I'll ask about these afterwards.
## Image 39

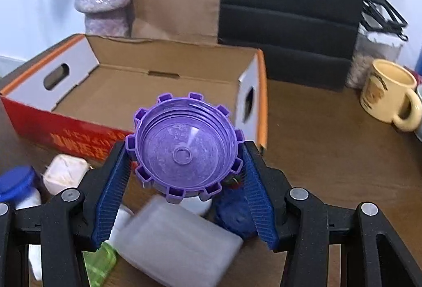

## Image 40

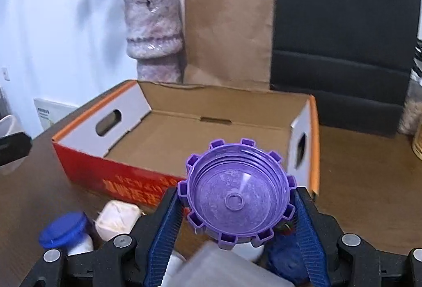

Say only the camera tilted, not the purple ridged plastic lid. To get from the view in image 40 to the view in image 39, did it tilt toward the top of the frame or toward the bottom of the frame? Toward the bottom of the frame.
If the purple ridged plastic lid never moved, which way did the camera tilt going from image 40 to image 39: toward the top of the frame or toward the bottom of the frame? Toward the bottom of the frame.
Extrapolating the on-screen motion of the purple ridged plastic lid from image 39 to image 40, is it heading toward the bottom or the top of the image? The bottom.
